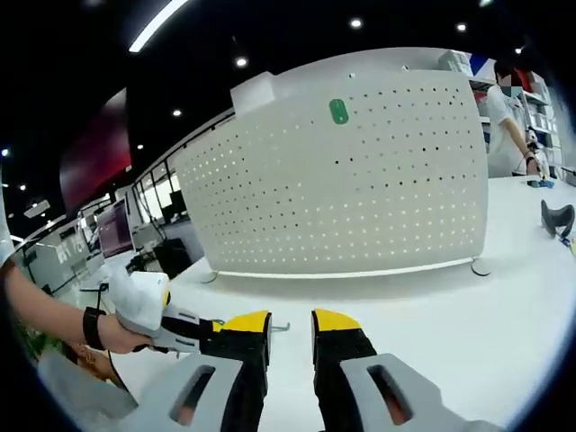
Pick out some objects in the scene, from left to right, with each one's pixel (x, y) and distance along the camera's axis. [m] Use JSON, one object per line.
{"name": "computer monitor", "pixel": [167, 211], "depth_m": 2.563}
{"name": "computer monitor", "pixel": [176, 198], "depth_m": 2.584}
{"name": "green plastic part", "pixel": [338, 112], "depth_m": 0.271}
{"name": "white pegboard", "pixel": [391, 173], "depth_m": 0.278}

